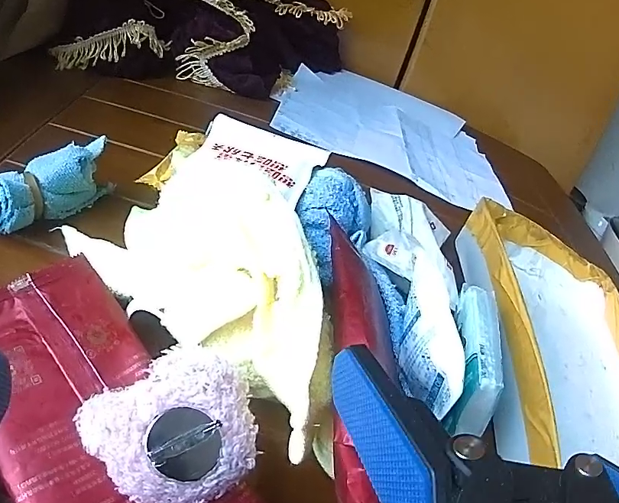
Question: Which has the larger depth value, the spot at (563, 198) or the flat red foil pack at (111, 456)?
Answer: the spot at (563, 198)

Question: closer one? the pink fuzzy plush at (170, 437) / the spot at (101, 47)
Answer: the pink fuzzy plush at (170, 437)

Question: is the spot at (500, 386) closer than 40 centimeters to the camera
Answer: yep

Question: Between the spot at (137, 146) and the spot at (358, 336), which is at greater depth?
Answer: the spot at (137, 146)

